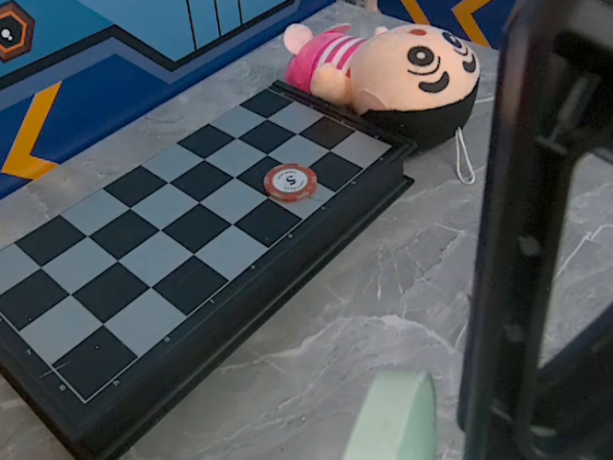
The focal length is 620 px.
which direction does the poker chip need to be dragged to reach the chessboard at pixel <117, 303>, right or left?
Left.
When the chessboard at pixel <117, 303> is moved to the poker chip, is the motion up or down in the image?
Up.
